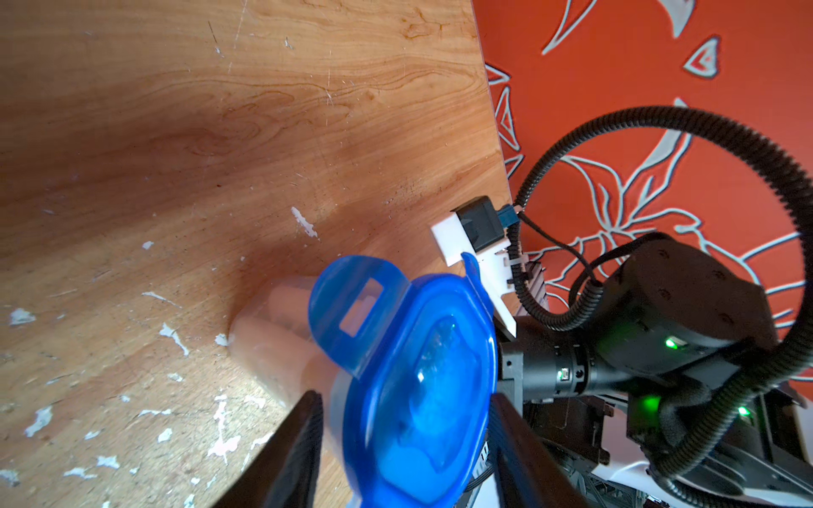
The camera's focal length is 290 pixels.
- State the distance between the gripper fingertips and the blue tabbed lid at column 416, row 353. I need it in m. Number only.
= 0.018
